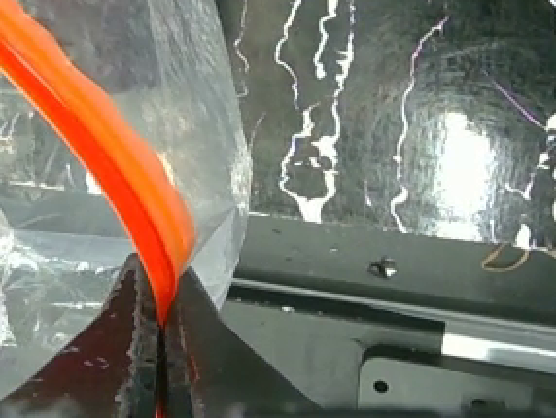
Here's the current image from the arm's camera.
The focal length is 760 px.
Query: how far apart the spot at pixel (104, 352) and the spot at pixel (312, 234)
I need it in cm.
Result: 25.5 centimeters
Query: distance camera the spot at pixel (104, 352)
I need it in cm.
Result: 9.4 centimeters
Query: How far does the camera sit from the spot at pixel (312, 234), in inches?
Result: 13.6 inches
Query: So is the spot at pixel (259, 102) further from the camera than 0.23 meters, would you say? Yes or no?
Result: Yes
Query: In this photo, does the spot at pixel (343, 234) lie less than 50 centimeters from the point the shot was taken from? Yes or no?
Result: Yes
